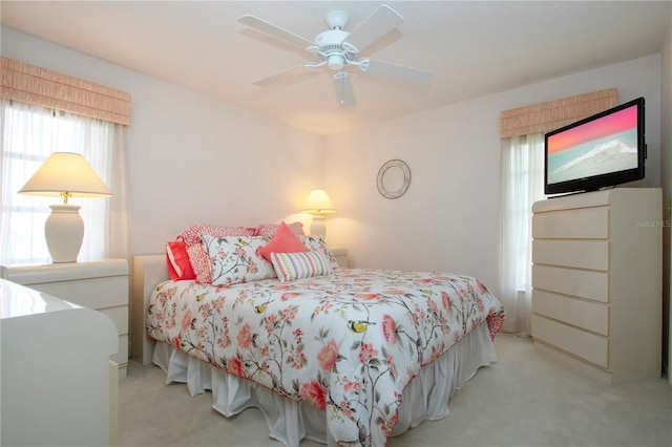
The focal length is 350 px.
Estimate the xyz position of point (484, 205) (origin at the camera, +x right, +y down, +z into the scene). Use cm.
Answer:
(155, -19, 364)

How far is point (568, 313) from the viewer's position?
263 centimetres

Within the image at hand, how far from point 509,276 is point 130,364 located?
3.40 metres

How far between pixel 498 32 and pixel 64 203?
127 inches

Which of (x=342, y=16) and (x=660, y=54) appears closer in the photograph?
(x=342, y=16)

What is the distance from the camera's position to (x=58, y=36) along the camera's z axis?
97.3 inches

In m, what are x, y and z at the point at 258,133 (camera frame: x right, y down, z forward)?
(-0.89, -1.04, 4.04)

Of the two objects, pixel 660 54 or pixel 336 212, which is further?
pixel 336 212

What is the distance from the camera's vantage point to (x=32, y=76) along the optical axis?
240cm

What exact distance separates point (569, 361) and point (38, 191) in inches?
151

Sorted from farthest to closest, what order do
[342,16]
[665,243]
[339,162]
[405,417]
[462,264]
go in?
[339,162]
[462,264]
[665,243]
[342,16]
[405,417]

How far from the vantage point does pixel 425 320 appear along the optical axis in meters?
1.79

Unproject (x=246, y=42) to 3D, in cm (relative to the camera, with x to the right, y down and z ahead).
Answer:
(-65, -131, 253)

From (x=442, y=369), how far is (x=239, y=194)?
8.92ft

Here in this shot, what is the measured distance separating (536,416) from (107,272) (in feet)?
9.12

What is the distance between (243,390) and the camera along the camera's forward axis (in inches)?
77.4

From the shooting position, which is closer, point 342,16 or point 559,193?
point 342,16

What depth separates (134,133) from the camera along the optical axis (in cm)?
300

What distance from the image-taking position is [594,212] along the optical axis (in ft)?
8.02

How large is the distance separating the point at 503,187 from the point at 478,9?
1.81 metres

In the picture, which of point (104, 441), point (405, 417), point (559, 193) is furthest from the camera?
point (559, 193)

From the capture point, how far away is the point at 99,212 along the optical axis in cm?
278

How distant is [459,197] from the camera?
150 inches
